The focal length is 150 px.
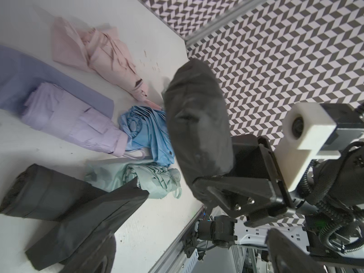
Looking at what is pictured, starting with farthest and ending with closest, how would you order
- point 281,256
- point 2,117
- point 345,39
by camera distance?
point 345,39
point 2,117
point 281,256

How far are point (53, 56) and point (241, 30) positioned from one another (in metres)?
0.725

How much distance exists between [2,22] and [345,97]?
90.7 centimetres

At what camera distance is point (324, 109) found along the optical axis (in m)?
0.130

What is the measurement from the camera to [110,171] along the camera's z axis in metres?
0.305

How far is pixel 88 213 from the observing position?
0.214m

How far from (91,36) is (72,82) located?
3.89 inches

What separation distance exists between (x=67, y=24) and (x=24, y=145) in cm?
22.5

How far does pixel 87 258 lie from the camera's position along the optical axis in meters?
0.066

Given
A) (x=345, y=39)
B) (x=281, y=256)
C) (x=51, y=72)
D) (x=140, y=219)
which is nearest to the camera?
(x=281, y=256)

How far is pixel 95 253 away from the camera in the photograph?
70 mm

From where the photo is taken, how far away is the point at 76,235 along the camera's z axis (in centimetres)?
21.0

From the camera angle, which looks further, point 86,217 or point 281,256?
point 86,217

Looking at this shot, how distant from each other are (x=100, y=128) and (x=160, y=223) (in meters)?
0.289

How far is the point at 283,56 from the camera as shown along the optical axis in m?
0.638

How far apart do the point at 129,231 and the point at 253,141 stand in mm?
313

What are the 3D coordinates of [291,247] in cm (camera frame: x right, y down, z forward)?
(5.3, 5.0, 7.0)

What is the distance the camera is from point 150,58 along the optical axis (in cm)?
52.3

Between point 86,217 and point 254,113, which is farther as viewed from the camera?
point 254,113

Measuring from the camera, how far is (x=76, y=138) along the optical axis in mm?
250

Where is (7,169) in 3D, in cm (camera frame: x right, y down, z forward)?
(-23.1, 4.1, 20.3)

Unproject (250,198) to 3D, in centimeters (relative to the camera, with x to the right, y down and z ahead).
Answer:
(7.2, 6.1, 15.5)

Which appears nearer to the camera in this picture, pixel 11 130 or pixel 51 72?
pixel 11 130
